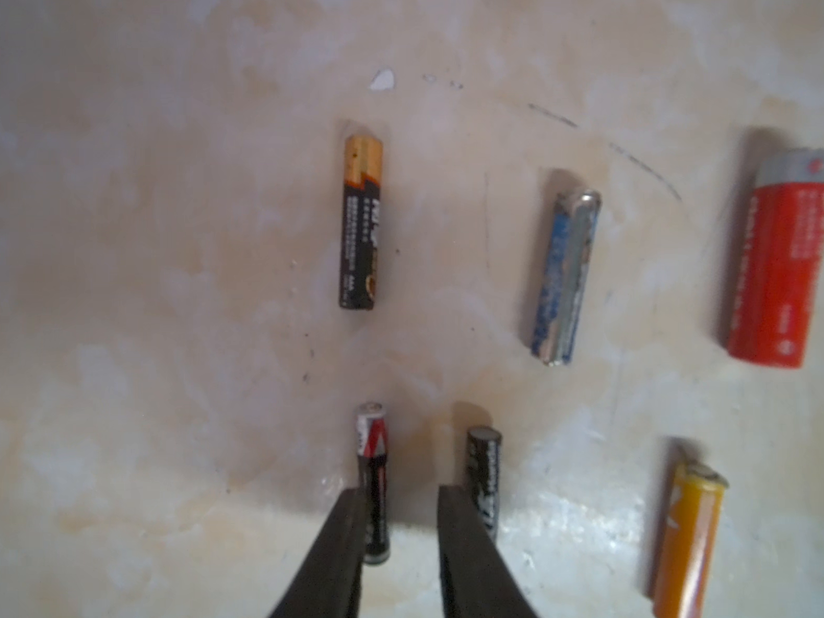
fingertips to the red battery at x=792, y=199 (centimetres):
12.0
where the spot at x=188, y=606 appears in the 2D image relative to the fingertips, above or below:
below
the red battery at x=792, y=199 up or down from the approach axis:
up
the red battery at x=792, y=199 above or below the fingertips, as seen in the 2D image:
above
